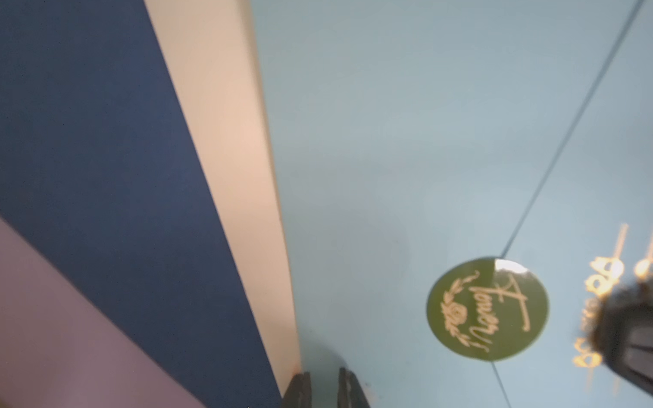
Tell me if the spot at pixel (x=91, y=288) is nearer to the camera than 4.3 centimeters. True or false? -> False
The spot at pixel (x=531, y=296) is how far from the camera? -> About 8.9 centimeters
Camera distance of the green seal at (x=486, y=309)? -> About 9.1 centimeters
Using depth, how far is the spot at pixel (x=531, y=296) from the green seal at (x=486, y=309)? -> About 1.4 centimeters
